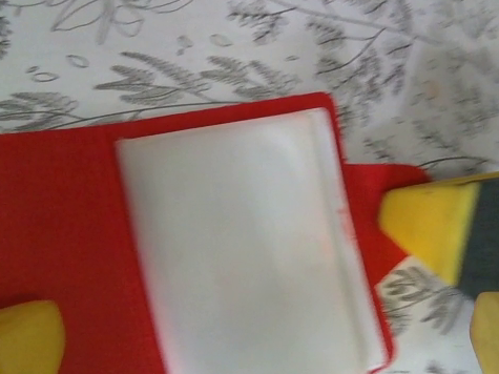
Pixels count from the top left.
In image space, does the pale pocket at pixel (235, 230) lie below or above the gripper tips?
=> above
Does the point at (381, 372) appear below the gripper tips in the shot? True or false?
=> true
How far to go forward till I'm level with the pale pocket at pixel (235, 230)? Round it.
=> about 4 cm
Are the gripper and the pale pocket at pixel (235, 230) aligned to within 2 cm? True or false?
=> true
